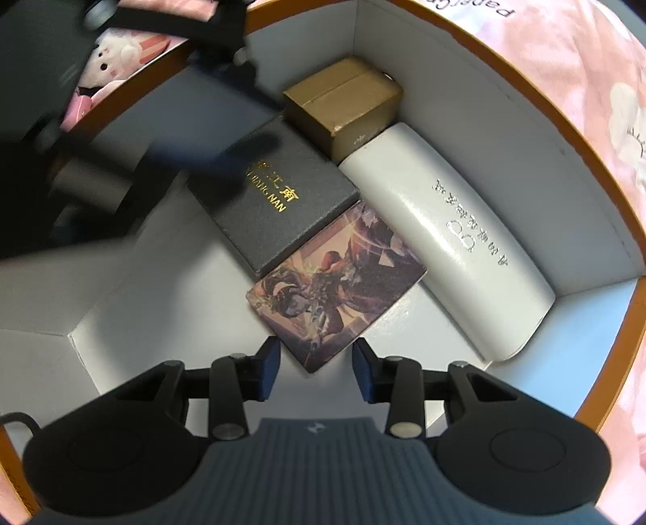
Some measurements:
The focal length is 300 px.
What is the direct line distance between the small brown box near (343, 101) and the white case near (456, 238)? Use centimetres. Tell me briefly. Roughly 10.1 cm in a straight line.
How far would I have to move to get from the picture card box near (335, 282) to the black box near (274, 198) in a straight line? Use centimetres. Tell me briefly. Just about 5.7 cm.
camera to the black box near (274, 198) distance pls
Use centimetres. Answer in a sentence. Its depth is about 16.3 cm.
depth of the picture card box near (335, 282)
Use centimetres. Answer in a sentence. The camera is 16.3 cm from the picture card box near (335, 282).
